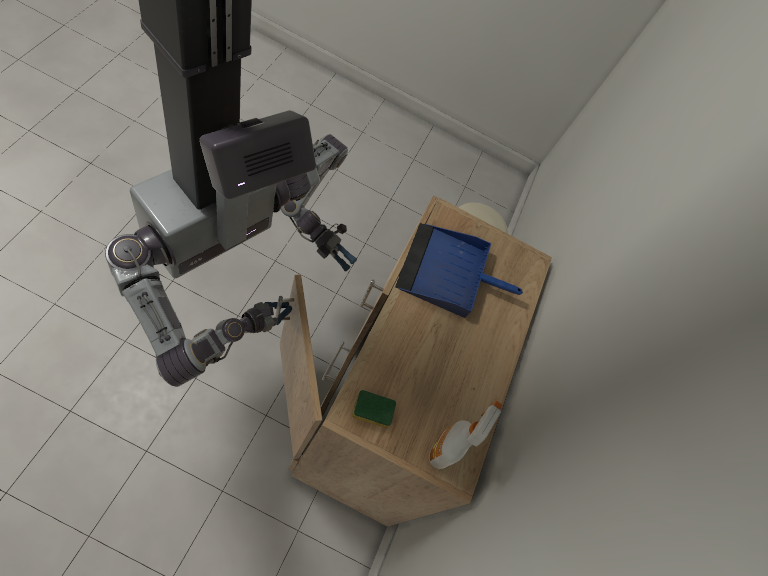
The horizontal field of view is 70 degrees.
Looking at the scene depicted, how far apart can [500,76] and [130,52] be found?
5.922 ft

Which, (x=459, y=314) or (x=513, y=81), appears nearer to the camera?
(x=459, y=314)

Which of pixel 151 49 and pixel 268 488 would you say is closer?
pixel 268 488

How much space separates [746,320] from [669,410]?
0.161 m

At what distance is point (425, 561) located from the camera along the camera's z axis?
57.26 inches

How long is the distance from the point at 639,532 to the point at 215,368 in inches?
67.02

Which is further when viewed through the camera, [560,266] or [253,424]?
[253,424]

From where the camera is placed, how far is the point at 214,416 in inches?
79.77

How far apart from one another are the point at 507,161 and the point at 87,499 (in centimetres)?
243.8

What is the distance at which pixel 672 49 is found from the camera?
1.665 m

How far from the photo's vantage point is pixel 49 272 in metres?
2.115

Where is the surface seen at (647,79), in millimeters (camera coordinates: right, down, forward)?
(846, -669, 1761)

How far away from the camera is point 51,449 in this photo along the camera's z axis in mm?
1851

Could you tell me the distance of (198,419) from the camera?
2008 mm

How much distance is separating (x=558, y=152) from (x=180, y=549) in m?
2.257

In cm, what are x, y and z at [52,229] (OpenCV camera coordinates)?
(-132.6, -23.4, 219.4)

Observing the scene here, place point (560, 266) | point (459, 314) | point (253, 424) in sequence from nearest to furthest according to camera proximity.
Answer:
point (459, 314) → point (560, 266) → point (253, 424)

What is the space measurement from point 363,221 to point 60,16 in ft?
5.921

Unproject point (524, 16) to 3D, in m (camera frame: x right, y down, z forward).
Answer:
(0.598, -1.155, 2.334)

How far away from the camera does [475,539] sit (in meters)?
1.211

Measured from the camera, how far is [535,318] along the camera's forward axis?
1612mm

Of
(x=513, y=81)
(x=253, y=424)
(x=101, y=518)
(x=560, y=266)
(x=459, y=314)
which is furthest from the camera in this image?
(x=513, y=81)

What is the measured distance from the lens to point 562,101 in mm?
2570
